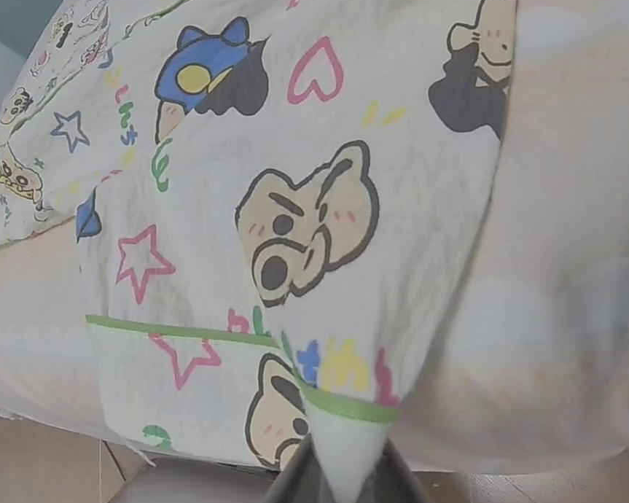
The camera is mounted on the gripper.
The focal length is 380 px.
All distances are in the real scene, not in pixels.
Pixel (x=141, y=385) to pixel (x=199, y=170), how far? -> Estimated: 73 mm.
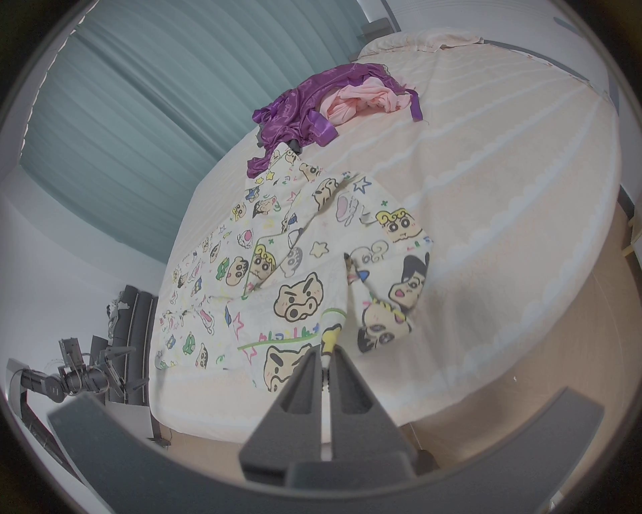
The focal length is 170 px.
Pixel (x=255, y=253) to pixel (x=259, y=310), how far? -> Estimated: 101 mm.
